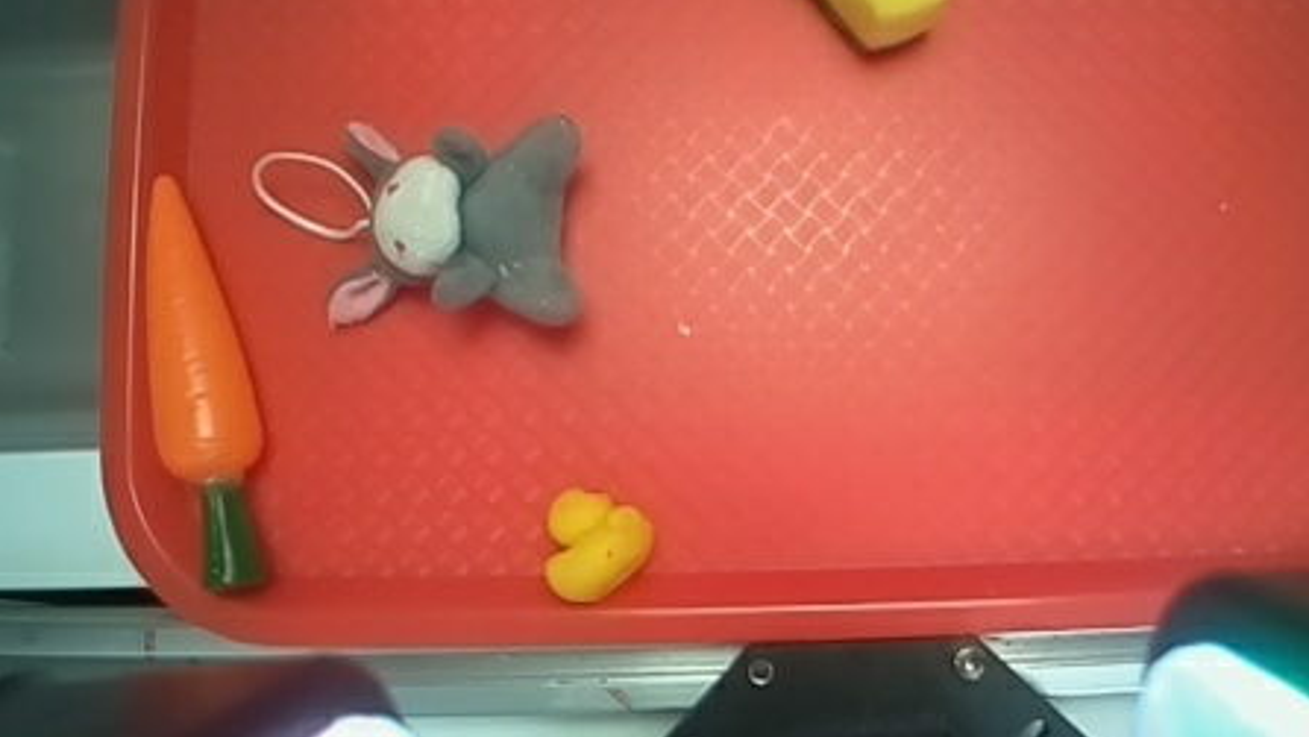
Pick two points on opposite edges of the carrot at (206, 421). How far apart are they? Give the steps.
Real size ≈ 12.1 cm
Endpoints: (177, 187), (228, 592)
Apparent size = √((228 - 177)² + (592 - 187)²) = 408 px
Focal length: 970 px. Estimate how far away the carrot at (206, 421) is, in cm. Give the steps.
Depth = focal length · real size / apparent size = 970 · 12.1 / 408 = 28.8 cm
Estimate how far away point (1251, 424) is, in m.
0.294
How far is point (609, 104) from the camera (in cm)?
29.6
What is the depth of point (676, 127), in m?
0.296
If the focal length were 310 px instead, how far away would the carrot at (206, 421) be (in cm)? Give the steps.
Depth = focal length · real size / apparent size = 310 · 12.1 / 408 = 9.2 cm
